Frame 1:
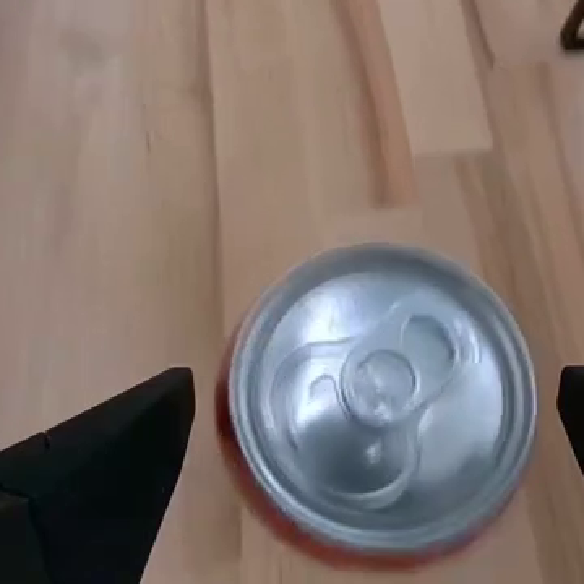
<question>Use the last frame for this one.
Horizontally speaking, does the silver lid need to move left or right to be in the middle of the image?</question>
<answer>left</answer>
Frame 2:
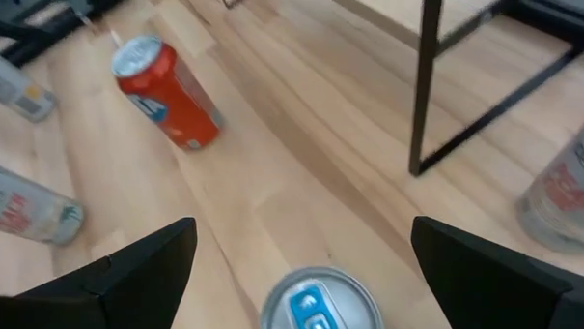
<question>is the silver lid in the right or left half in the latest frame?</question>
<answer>left</answer>
